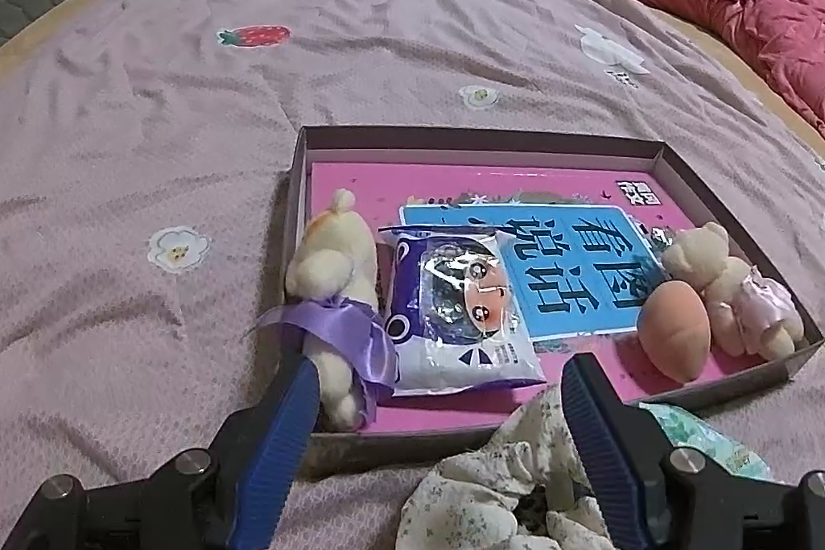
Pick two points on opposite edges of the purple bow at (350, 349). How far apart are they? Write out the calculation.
Physical span ≈ 4.8 cm
Opposite edges: (299, 303), (393, 388)
Span in pixels = √((393 - 299)² + (388 - 303)²) = 127 px
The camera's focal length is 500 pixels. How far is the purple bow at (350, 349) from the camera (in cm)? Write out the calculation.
Depth = focal length × physical span / span in pixels = 500 × 4.8 / 127 = 18.9 cm
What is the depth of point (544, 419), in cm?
15.4
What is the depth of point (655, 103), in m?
0.484
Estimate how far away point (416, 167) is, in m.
0.349
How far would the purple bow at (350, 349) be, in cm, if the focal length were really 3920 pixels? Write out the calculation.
Depth = focal length × physical span / span in pixels = 3920 × 4.8 / 127 = 148.2 cm
